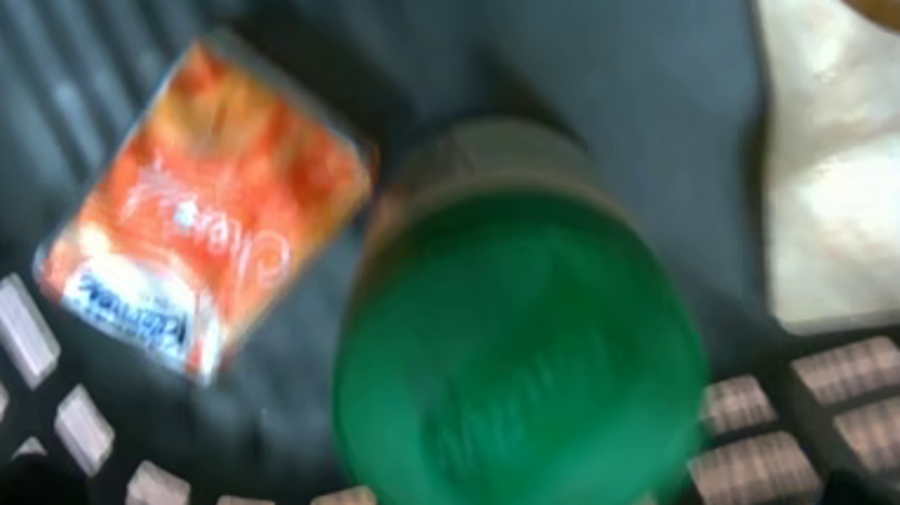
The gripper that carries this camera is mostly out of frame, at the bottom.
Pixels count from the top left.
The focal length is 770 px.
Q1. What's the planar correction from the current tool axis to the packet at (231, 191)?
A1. 0.048 meters left, 0.003 meters up

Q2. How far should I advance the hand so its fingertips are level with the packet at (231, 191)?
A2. Approx. 0.092 meters

